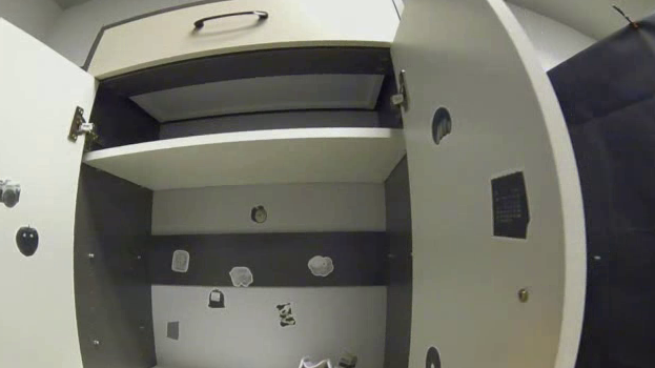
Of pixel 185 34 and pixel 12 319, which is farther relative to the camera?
pixel 185 34

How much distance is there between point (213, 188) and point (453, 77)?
55.7 cm

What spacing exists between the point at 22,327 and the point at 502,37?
0.540 m

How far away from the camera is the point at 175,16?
1.559ft

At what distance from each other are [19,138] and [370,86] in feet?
1.800

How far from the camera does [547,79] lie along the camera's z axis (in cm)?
15.6

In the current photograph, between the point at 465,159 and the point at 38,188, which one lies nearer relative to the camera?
the point at 465,159

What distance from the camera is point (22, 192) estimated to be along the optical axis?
0.276 m

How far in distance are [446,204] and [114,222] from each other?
526 millimetres

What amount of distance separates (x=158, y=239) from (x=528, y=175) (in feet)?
2.270

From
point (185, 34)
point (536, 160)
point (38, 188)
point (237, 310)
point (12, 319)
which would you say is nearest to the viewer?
point (536, 160)

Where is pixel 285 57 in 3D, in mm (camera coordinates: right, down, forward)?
(-57, -223, 483)

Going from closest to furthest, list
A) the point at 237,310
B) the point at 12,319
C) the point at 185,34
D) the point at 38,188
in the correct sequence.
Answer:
1. the point at 12,319
2. the point at 38,188
3. the point at 185,34
4. the point at 237,310

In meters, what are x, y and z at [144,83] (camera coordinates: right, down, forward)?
(-0.295, -0.209, 0.490)

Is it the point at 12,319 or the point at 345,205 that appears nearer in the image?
the point at 12,319

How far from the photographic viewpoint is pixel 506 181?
18.9cm

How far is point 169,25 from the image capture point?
0.466 meters

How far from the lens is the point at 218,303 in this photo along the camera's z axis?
0.614m

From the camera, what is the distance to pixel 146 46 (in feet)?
1.471

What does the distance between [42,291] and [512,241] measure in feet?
1.588

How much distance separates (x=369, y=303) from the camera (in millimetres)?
622

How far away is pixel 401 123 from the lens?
0.449 m

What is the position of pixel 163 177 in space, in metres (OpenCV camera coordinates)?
(-0.299, -0.025, 0.571)
